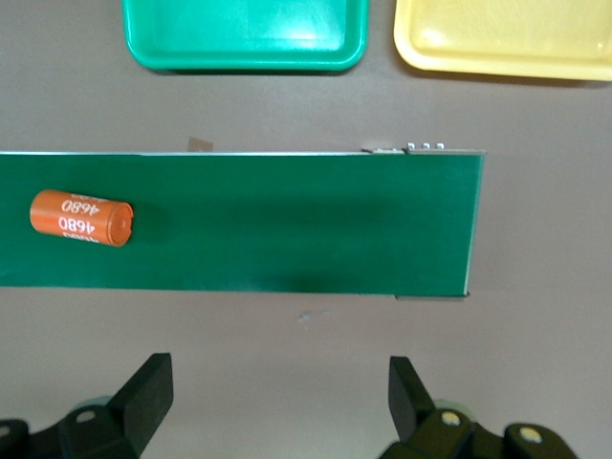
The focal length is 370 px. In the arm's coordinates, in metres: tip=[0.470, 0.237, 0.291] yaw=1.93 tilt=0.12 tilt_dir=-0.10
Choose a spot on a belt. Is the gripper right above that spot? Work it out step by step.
Belt: at (287, 220)
Going straight down, the gripper lands at: (307, 238)
Offset right in the picture: about -0.021 m
Offset up in the picture: about 0.020 m
Picture right, in the arm's axes = (cos(yaw), sin(yaw)) = (cos(1.93), sin(1.93)) = (-0.352, 0.936)
Picture up, in the arm's axes = (-sin(yaw), cos(yaw)) = (-0.936, -0.352)
Move = offset right * picture right + offset up * picture up = -0.021 * (-0.352, 0.936) + 0.020 * (-0.936, -0.352) = (-0.011, -0.027) m
New position = tip + move = (0.470, 0.237) + (-0.011, -0.027) = (0.459, 0.210) m
Length of the move = sqrt((-0.011)^2 + (-0.027)^2) = 0.029 m
Lined up (within 0.02 m)? 0.029 >= 0.02, so no
